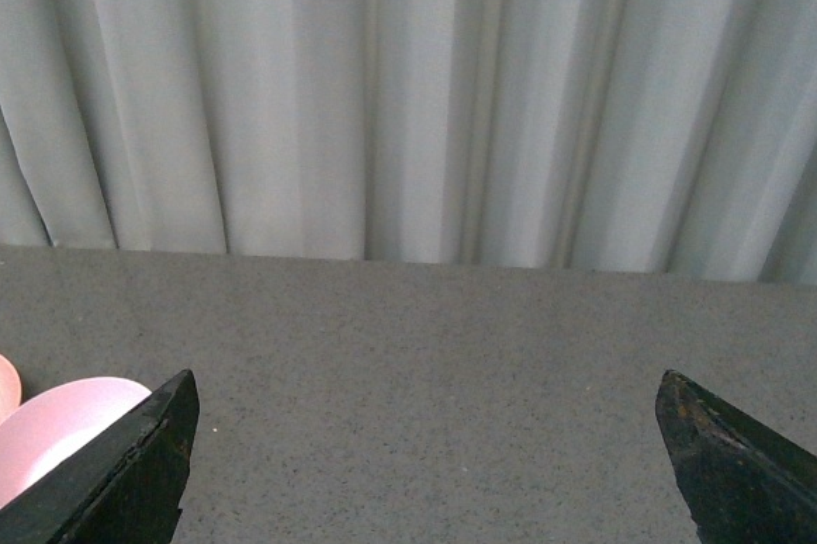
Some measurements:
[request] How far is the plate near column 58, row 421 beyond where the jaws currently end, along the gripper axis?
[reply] 235mm
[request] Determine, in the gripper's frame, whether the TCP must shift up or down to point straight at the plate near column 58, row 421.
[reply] down
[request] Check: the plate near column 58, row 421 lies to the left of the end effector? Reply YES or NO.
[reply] YES
